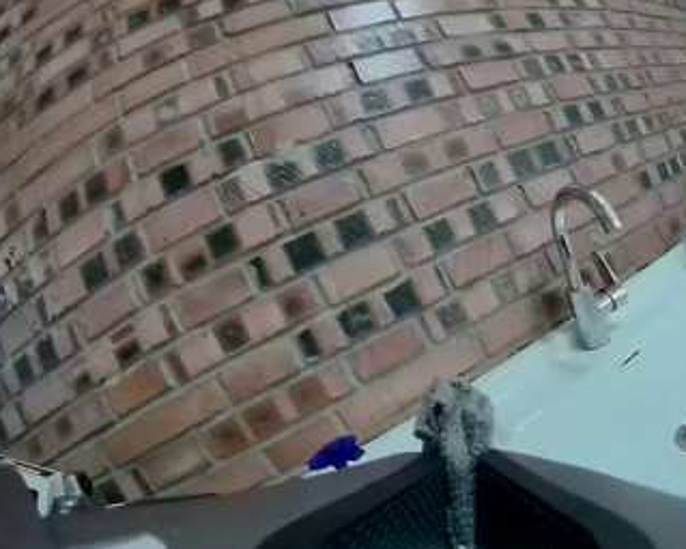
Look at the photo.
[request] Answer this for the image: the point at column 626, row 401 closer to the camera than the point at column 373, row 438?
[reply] yep
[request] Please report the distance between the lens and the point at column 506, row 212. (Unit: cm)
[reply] 48.2
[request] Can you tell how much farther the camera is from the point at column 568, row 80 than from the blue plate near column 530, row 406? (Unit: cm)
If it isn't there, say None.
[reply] None
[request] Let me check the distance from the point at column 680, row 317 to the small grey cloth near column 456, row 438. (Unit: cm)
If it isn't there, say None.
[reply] 54.6
